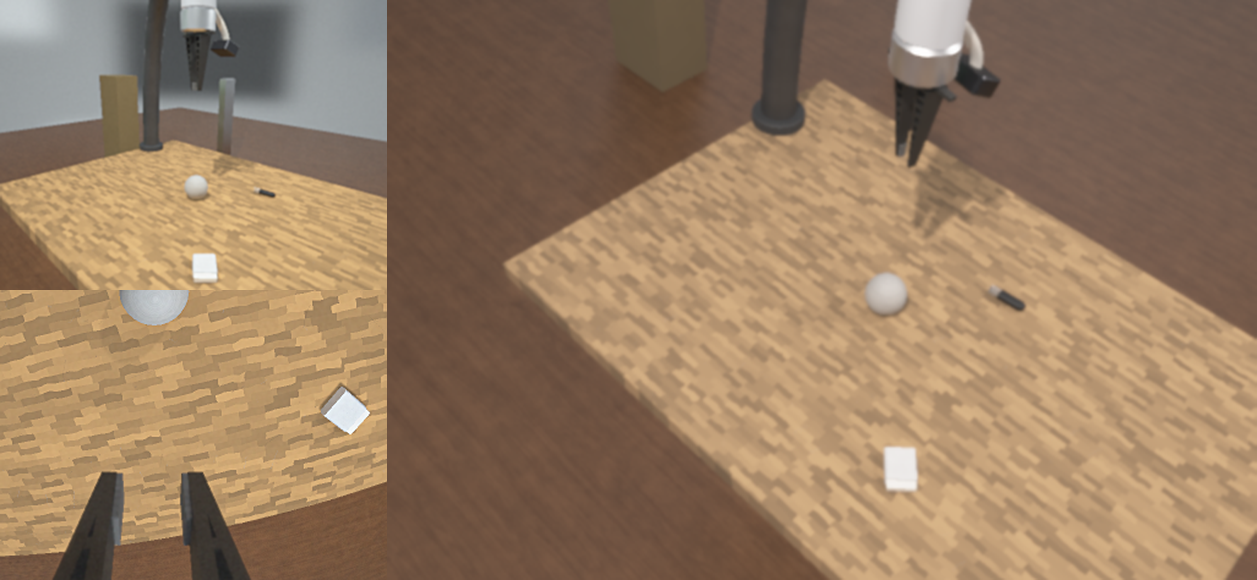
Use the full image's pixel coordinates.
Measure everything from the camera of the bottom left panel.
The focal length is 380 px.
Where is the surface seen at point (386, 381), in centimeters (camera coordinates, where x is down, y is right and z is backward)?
(-5.5, 22.4, -40.1)

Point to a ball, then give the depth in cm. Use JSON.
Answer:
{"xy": [153, 290], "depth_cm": 26.4}

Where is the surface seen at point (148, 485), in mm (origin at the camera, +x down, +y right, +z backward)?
(59, -51, -442)

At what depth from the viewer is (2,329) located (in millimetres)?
319

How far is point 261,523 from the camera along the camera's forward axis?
5.359 feet

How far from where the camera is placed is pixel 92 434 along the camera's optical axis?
1.293ft

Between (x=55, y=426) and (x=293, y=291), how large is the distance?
0.276 metres

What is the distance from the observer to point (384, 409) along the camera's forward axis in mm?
423

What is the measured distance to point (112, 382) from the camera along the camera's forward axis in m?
0.363

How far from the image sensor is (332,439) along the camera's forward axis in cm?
43.7

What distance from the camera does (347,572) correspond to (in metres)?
1.992

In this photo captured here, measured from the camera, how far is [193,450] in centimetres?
42.0
